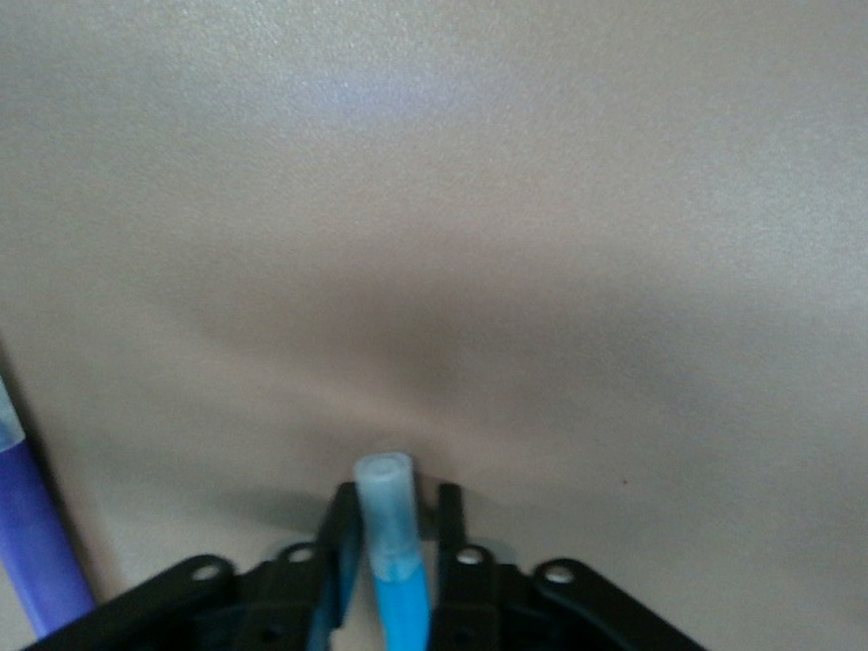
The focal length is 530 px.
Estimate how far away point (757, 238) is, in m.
0.136
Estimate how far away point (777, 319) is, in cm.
14.2
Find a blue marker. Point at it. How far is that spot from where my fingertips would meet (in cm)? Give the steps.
Where the fingertips would meet: pixel (402, 518), depth ≈ 16.4 cm
Blue marker: pixel (384, 475), depth ≈ 14.1 cm
Ahead = object depth - fingertip depth = 14.1 - 16.4 = -2.3 cm
Right of the fingertips ≈ -0.3 cm
Down from the fingertips ≈ -2.0 cm
Distance = √(ahead² + right² + down²) = √((-2.3)² + (-0.3)² + (-2.0)²) = 3.1 cm
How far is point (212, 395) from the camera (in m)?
0.148
